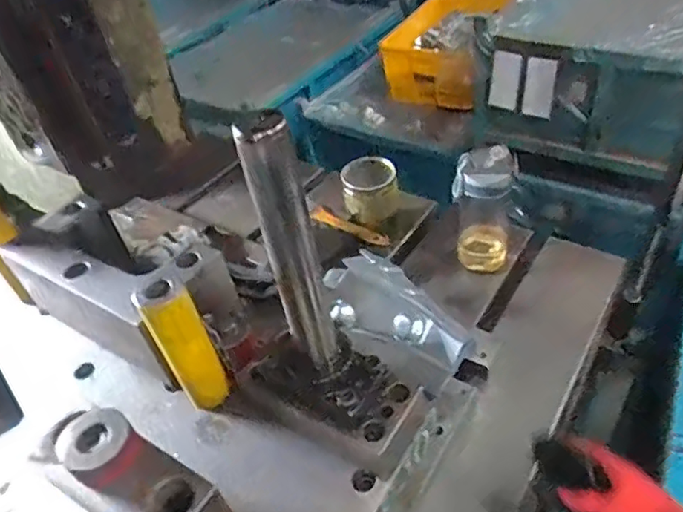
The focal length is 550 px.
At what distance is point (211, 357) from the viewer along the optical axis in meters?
0.48

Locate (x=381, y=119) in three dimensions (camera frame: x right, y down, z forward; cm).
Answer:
(16.2, -55.3, 222.9)

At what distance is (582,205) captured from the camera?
161.1 cm

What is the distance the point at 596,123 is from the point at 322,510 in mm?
1385

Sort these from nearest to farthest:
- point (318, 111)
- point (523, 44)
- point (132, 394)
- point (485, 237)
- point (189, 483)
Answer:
point (189, 483), point (132, 394), point (485, 237), point (523, 44), point (318, 111)

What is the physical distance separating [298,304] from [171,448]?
209 millimetres

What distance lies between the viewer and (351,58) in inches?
104.55

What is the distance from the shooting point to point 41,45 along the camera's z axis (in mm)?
402

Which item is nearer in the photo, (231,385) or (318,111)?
(231,385)

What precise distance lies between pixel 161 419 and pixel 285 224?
0.894ft

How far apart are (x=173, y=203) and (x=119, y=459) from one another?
654 mm

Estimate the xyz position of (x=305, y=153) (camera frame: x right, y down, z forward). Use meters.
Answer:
(-0.149, -0.434, 2.348)

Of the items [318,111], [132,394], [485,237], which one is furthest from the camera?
[318,111]

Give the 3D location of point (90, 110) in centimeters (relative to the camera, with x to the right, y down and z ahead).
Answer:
(-19.0, -11.1, 43.4)

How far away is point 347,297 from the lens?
0.65 metres

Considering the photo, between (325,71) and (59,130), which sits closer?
(59,130)

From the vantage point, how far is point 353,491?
0.45 metres

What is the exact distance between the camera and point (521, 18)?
6.210 feet

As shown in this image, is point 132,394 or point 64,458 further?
point 132,394

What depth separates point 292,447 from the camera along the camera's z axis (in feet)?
1.58

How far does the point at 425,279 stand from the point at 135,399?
0.44m

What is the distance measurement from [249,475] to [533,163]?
5.218 ft

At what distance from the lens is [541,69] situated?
147.6 centimetres
